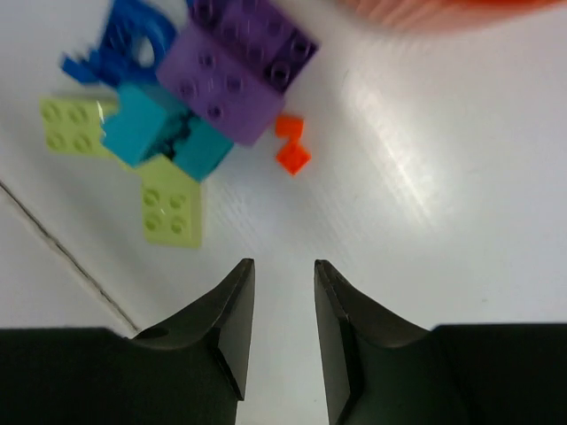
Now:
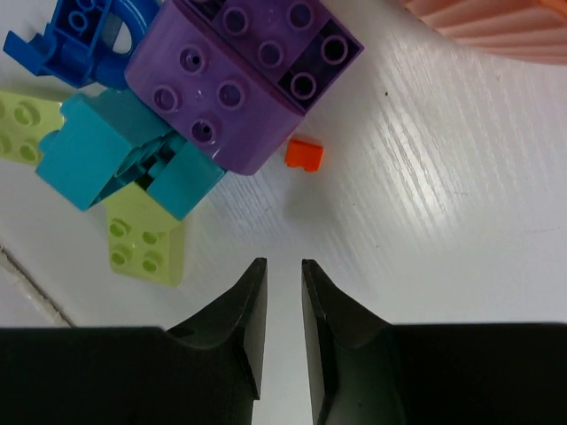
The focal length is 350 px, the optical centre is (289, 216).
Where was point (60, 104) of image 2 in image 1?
[100, 106]
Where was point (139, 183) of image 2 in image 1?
[166, 155]
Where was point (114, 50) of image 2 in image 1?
[141, 64]
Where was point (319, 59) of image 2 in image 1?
[291, 56]
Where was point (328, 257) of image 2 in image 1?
[314, 211]
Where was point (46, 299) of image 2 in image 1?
[85, 275]
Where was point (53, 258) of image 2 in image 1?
[92, 237]
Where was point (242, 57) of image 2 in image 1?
[237, 58]
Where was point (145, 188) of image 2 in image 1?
[171, 158]
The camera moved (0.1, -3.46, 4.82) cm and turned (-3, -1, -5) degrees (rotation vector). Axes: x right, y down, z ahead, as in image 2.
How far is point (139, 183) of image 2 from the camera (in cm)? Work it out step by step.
Same point in image 1: (166, 155)
Lens distortion: small
With the camera's turn undone = (166, 155) rotated by (3, 1, 5) degrees = (178, 126)
Parallax in y = 126 − 183 = -57 px
Pixels from centre = 126 − 216 = -90 px
Depth = (focal length × move down − pixels from centre × move ahead) ÷ parallax = (350 × (-3.46) − (-90) × 4.82) ÷ (-57) = (-1211 − (-433.8)) ÷ (-57) = -777.2 ÷ (-57) = 13.6 cm
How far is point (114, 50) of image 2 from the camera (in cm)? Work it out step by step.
Same point in image 1: (141, 64)
Lens distortion: small
With the camera's turn undone = (141, 64) rotated by (3, 1, 5) degrees = (159, 30)
Parallax in x = 159 − 114 = 45 px
Pixels from centre = 159 − 289 = -130 px
Depth = (focal length × move right − pixels from centre × move ahead) ÷ parallax = (350 × 0.1 − (-130) × 4.82) ÷ 45 = (35 − (-626.6)) ÷ 45 = 661.6 ÷ 45 = 14.7 cm
